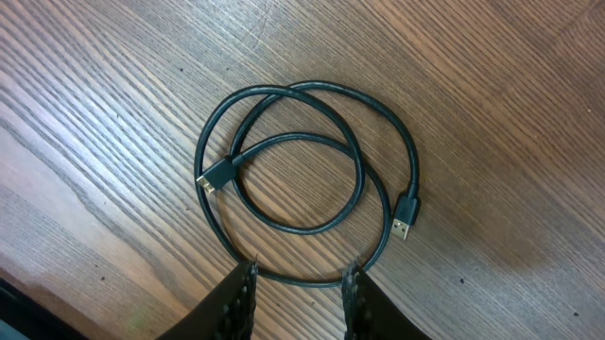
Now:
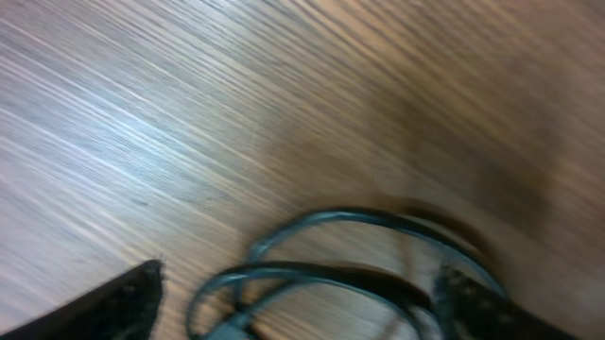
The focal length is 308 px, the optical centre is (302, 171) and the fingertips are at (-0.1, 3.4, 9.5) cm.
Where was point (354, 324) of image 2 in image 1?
[317, 182]
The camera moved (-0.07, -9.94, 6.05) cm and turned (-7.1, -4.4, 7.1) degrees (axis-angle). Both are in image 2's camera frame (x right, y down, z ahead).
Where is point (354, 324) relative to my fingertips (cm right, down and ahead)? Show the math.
In image 1: (317, 182)
Lens distortion: small
With the camera's turn undone = (317, 182) rotated by (7.1, 4.4, -7.1) degrees = (340, 140)
Shift in y = 140 - 324 = -184 px
Pixels from centre = 140 - 171 = -31 px
Depth = (focal length · move down - pixels from centre · move ahead) / shift = (308 · (-9.94) - (-31) · 6.05) / (-184) = (-3061.52 - (-187.55)) / (-184) = -2873.97 / (-184) = 15.6 cm
Right of the camera = (x - centre x) · depth / focal length = (354 - 302) · 15.6 / 308 = 2.6 cm
Down from the camera = (y - centre y) · depth / focal length = (324 - 171) · 15.6 / 308 = 7.7 cm
From the fingertips = (right, down, depth) - fingertips = (2.6, 7.7, 15.6) - (-0.1, 3.4, 9.5) = (2.7, 4.3, 6.1) cm
Between the fingers? no
